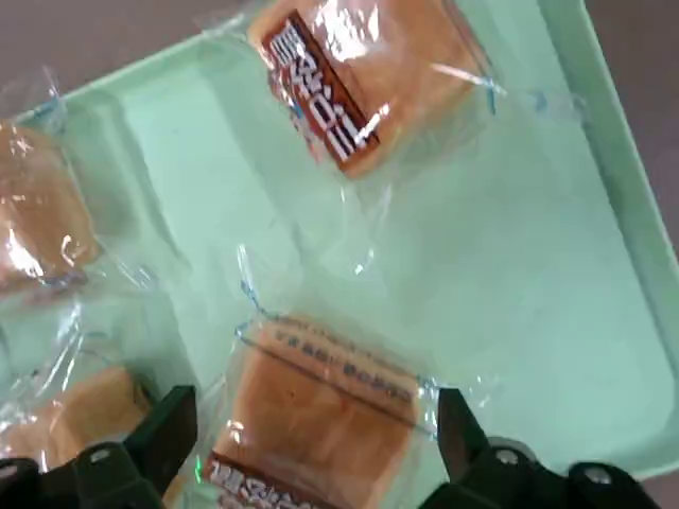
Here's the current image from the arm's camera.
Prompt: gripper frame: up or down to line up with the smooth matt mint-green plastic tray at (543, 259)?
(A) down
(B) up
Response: (B)

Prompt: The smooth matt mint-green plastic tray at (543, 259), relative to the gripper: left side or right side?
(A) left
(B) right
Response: (B)

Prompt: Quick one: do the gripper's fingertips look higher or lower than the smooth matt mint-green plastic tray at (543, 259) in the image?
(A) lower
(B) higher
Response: (A)

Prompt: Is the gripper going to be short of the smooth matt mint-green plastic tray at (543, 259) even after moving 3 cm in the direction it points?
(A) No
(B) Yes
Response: (B)

